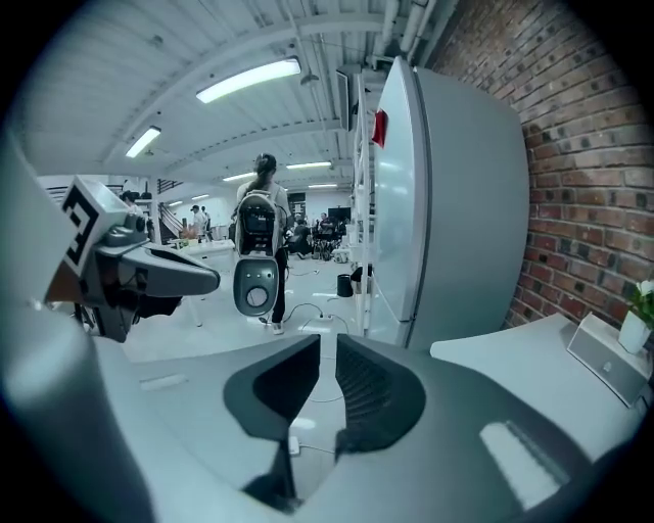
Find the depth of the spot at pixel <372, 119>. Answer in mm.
approximately 781 mm
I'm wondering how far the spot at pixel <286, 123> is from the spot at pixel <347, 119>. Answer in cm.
approximately 132.2 cm
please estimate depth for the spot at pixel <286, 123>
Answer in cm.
approximately 236.1 cm
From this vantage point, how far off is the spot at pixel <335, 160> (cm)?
approximately 388.7 cm
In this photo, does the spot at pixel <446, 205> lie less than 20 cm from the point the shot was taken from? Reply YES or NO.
NO
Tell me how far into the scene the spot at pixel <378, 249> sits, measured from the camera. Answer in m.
approximately 0.740 m
